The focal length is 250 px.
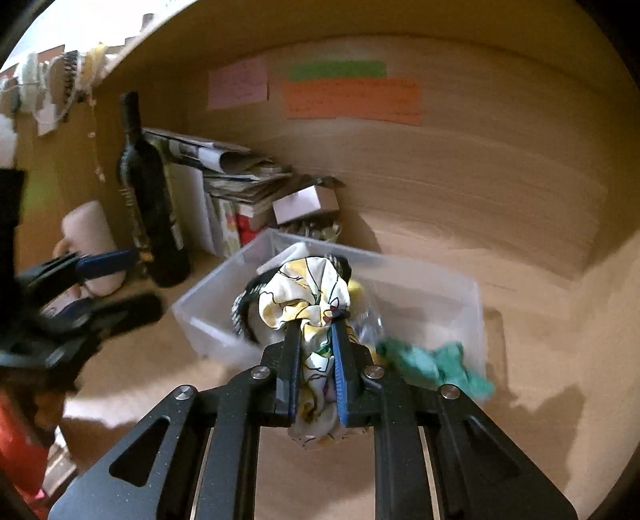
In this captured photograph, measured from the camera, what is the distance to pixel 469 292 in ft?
0.74

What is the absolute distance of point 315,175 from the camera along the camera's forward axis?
37.4 cm

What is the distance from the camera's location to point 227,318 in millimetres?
251

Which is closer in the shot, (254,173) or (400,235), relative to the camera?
(254,173)

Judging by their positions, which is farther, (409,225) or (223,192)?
(409,225)

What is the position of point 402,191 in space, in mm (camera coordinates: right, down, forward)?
(125, -105, 327)

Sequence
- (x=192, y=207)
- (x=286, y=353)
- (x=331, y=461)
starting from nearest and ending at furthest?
(x=286, y=353) → (x=331, y=461) → (x=192, y=207)

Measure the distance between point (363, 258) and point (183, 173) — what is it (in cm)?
28.6

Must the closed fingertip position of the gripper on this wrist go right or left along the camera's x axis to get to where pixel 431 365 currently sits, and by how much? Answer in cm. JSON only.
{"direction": "right", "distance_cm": 6.5}

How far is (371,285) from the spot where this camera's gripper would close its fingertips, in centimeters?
17.0

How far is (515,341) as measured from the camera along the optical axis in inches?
9.00

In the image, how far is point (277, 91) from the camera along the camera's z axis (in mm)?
318

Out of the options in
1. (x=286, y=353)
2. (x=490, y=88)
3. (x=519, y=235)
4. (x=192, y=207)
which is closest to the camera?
(x=286, y=353)

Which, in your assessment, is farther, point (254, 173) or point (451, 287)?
point (254, 173)

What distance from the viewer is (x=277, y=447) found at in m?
0.16

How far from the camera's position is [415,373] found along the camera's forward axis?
0.12 meters

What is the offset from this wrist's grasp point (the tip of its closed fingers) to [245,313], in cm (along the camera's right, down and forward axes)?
(-5.7, 0.3, 6.4)

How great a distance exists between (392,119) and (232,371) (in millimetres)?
359

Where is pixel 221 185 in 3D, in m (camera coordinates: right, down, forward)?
(-0.127, -0.107, 0.307)

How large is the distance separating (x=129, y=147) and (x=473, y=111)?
1.459 feet

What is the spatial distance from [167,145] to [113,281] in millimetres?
241

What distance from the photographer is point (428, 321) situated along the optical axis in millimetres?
273

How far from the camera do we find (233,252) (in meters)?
0.39

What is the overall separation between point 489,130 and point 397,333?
28.4 centimetres

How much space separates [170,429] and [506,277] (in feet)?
1.40

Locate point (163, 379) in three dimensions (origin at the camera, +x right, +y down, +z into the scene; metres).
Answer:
(-0.163, 0.124, 0.208)

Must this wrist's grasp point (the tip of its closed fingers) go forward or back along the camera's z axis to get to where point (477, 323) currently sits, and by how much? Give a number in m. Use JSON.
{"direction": "forward", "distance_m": 0.048}
